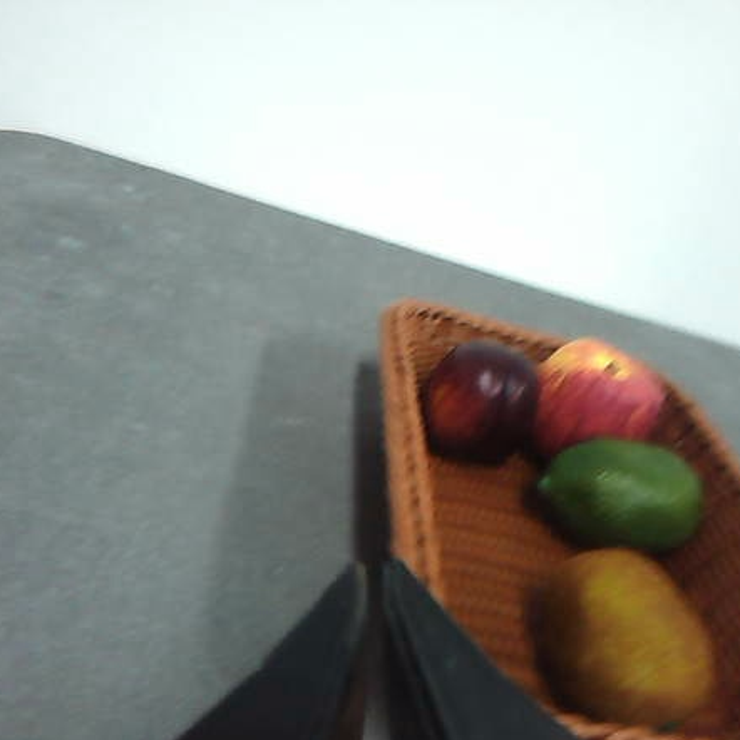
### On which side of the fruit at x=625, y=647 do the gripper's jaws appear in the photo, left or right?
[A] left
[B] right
A

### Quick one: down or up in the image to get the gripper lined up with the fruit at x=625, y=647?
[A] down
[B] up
A

